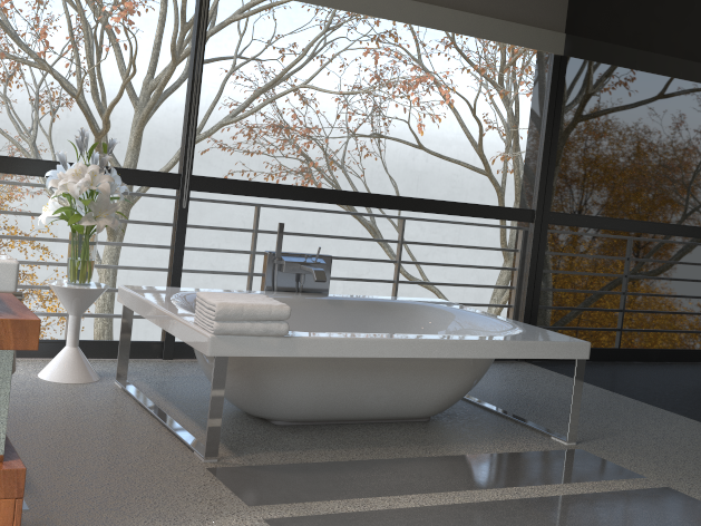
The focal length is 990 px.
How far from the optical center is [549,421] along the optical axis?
207 inches

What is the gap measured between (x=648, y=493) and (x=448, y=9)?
3465 millimetres

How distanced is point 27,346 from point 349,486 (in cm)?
159

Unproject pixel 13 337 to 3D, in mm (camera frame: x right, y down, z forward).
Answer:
(-882, 193, 2617)

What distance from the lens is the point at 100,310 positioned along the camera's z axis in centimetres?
1820

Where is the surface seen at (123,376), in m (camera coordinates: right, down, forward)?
(-1.15, 0.57, 5.07)

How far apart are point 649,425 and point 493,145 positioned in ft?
12.6

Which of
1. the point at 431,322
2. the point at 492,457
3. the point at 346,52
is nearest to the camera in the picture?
the point at 492,457

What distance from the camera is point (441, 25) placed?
6343 mm

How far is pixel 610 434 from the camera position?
5130 mm

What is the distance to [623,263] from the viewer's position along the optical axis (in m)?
6.24

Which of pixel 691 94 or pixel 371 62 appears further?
pixel 371 62

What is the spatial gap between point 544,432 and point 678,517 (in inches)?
44.8

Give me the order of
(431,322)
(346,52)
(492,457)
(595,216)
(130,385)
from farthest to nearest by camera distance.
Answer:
(346,52), (595,216), (431,322), (130,385), (492,457)

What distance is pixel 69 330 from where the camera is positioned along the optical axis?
5.05m

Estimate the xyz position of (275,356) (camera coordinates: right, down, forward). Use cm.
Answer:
(-30, 37, 400)

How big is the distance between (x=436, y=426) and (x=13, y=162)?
2.61m

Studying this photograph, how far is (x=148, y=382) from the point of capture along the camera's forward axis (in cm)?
516

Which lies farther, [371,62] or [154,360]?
[371,62]

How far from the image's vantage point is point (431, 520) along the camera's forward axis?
3.53 metres

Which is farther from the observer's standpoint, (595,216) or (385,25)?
(385,25)

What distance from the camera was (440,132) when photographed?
838 centimetres

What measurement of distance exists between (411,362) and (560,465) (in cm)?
80
